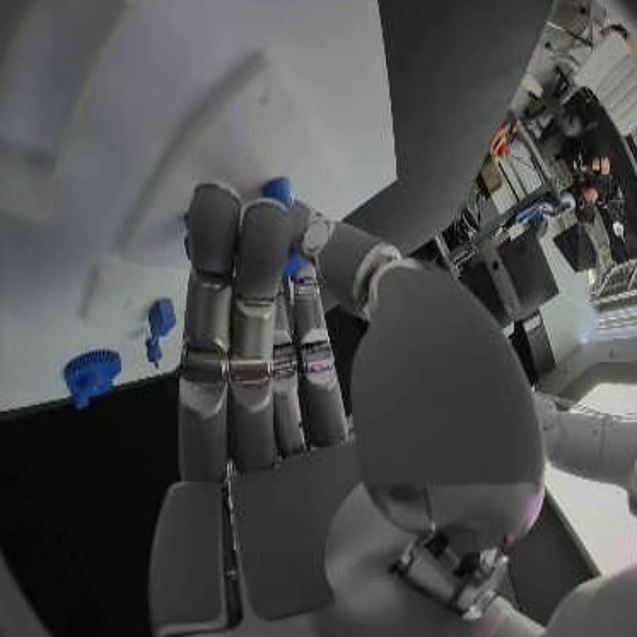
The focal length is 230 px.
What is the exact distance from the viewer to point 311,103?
92mm

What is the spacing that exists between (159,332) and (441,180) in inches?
12.88

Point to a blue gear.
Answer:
(93,374)

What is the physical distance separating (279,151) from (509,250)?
1155 millimetres

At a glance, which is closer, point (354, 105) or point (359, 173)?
point (354, 105)

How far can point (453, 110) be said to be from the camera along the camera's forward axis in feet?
0.44

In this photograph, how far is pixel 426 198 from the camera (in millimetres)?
279

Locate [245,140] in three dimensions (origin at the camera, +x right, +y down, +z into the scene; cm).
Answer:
(-3.5, -6.5, 9.2)

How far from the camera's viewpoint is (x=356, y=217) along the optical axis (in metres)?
0.23

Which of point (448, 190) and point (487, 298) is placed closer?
point (448, 190)

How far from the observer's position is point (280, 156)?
0.11m

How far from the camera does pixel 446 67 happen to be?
96 mm

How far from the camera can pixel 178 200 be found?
96mm

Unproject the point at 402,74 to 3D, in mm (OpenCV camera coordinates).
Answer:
(45, -113, 96)

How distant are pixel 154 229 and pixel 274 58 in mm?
88

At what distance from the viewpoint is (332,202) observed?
7.02 inches

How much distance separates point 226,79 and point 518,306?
119.2 cm

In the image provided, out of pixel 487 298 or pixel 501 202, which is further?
pixel 501 202
